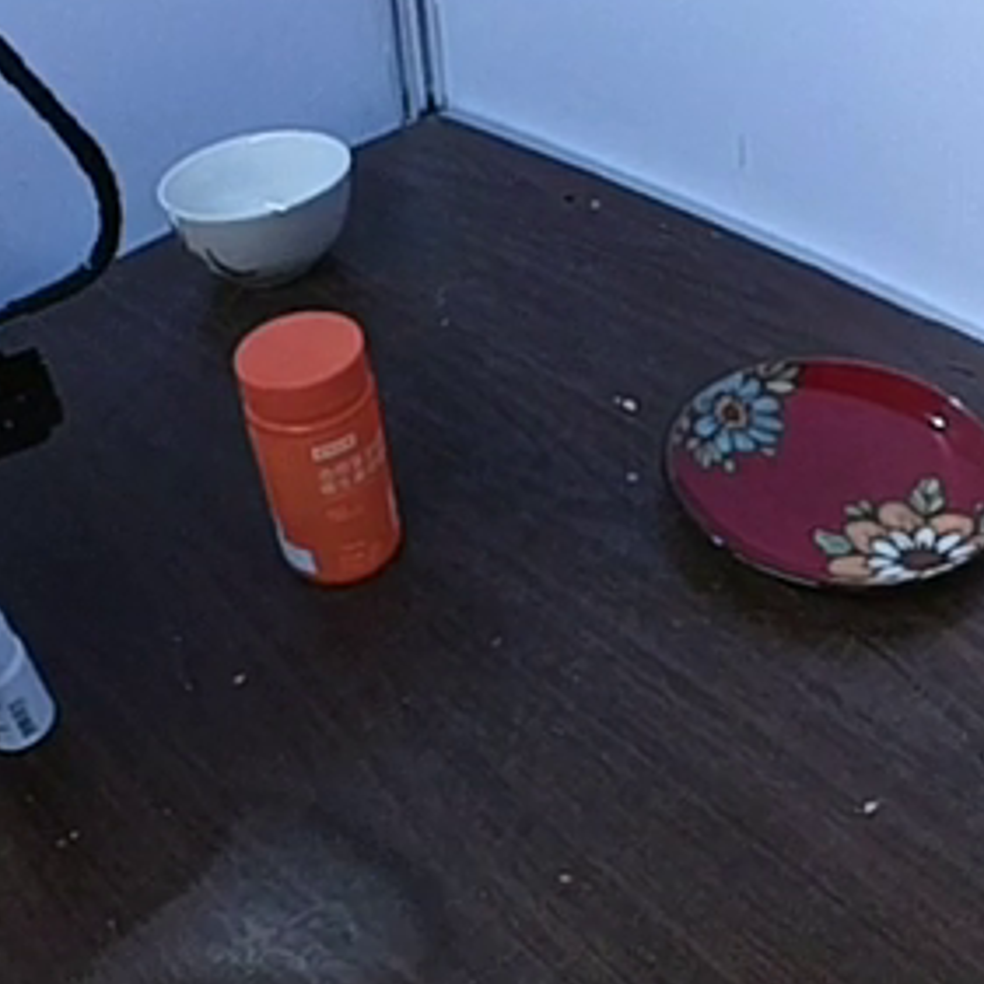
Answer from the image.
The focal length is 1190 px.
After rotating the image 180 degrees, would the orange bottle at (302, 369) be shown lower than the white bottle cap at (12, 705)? yes
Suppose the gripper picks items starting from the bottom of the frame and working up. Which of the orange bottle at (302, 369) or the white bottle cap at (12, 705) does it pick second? the orange bottle
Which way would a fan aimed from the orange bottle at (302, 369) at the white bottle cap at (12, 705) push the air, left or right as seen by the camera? left
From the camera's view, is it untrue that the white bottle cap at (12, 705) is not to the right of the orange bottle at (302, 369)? no
